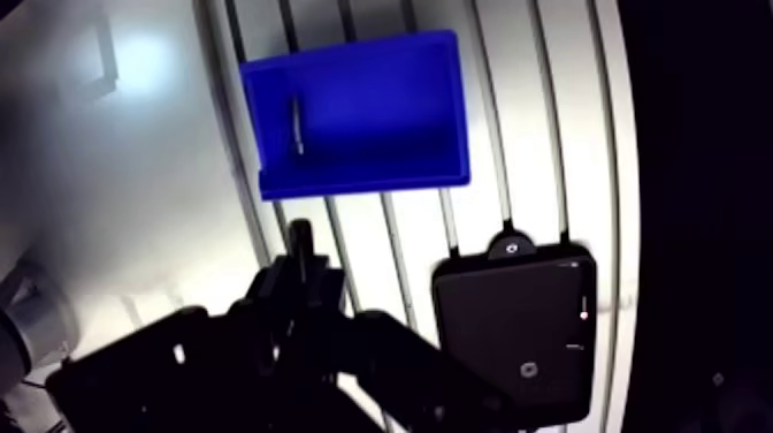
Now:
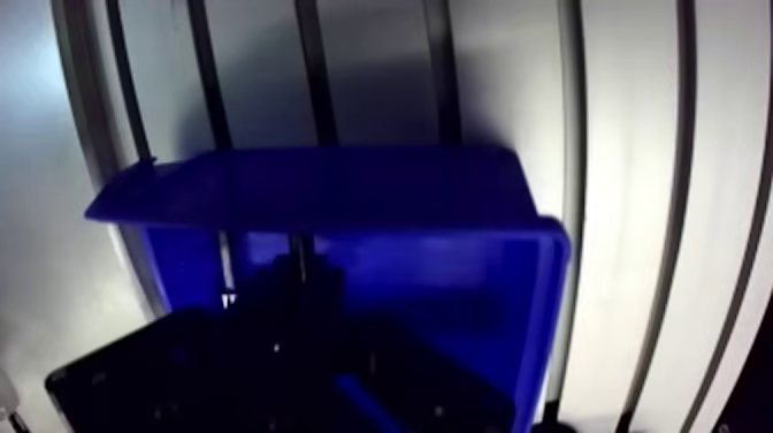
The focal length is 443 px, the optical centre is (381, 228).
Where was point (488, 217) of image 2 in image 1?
[425, 35]
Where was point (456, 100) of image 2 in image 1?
[416, 26]
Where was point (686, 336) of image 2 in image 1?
[582, 151]
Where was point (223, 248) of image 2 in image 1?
[295, 115]
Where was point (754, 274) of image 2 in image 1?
[615, 105]
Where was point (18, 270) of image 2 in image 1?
[122, 180]
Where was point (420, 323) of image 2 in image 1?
[411, 148]
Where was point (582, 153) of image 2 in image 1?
[483, 43]
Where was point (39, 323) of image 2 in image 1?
[130, 226]
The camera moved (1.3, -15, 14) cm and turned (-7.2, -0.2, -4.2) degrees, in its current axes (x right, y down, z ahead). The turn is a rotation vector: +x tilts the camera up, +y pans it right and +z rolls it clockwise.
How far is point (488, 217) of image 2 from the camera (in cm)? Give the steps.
Same point in image 1: (425, 35)
Lens distortion: too large to triangulate
Depth by eye ≈ 10.6 cm
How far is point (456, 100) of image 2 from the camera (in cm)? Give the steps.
Same point in image 1: (416, 26)
Lens distortion: too large to triangulate
Depth by eye ≈ 16.6 cm
